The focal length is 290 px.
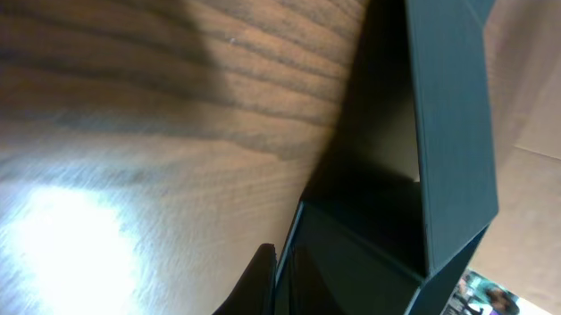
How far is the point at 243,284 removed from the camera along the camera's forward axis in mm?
66

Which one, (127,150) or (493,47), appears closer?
(127,150)

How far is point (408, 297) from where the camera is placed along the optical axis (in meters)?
0.134

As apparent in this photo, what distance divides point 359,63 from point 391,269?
0.115 meters

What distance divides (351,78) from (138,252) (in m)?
0.143

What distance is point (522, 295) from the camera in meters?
0.841

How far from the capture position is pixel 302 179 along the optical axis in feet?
0.586

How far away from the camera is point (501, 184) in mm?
827

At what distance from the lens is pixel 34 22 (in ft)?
0.242

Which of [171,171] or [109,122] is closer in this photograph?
[109,122]

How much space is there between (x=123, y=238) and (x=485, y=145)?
0.273m

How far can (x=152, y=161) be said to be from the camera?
0.358ft

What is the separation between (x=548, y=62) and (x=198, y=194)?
2.886 ft

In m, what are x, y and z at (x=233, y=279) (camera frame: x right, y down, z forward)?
(-0.028, 0.072, 0.171)

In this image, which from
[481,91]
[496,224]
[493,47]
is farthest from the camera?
[496,224]

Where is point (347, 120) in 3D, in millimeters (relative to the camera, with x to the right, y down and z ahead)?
(44, -24, 187)

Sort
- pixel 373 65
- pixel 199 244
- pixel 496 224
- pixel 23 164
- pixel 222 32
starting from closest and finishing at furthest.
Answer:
pixel 23 164 < pixel 222 32 < pixel 199 244 < pixel 373 65 < pixel 496 224

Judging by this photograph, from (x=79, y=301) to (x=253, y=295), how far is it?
91mm

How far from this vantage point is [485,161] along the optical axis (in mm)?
237

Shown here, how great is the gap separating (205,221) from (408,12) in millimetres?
139

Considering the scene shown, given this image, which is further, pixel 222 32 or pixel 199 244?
pixel 199 244

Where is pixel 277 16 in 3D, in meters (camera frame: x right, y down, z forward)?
(-0.001, -0.059, 0.121)

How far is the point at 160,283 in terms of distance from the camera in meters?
0.135
